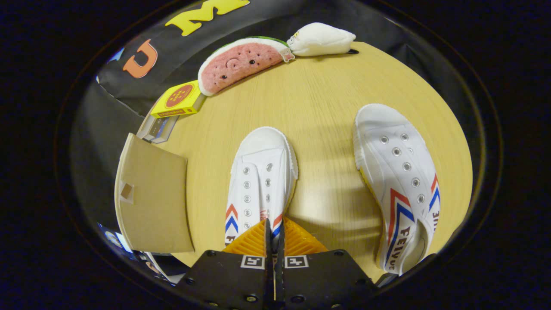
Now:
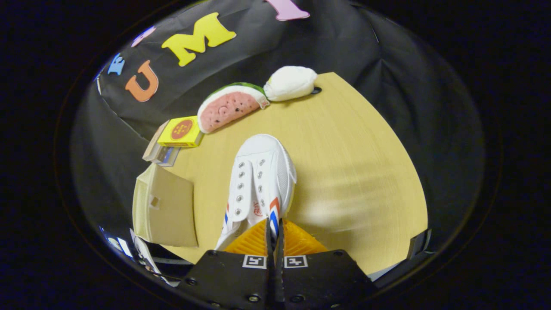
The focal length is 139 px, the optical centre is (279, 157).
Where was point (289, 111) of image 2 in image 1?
[321, 69]
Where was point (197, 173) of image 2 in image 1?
[193, 147]
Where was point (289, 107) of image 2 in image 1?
[322, 63]
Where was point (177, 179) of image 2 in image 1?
[163, 156]
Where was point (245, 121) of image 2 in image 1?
[261, 77]
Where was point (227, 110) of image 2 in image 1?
[237, 63]
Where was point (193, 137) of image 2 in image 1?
[191, 101]
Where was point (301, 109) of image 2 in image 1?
[340, 65]
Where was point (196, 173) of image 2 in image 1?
[192, 147]
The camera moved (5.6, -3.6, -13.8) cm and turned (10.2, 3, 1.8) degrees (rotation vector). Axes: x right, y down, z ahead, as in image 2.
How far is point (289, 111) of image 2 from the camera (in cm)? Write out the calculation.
Match in image 1: (321, 69)
Lens distortion: too large to triangulate
Depth ≈ 44.5 cm
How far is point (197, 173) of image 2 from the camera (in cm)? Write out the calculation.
Match in image 1: (193, 147)
Lens distortion: too large to triangulate
Depth ≈ 42.7 cm
